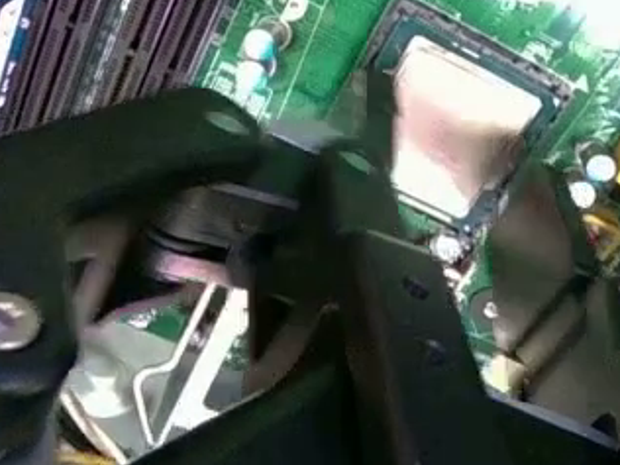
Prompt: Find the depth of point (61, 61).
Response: 16.0 cm.

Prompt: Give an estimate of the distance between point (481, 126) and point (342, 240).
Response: 7.6 cm.

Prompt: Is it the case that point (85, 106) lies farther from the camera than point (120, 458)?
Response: No.

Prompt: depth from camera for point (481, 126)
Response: 15.8 cm.

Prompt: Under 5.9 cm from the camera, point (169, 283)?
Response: No.

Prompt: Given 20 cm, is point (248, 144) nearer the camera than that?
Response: Yes.

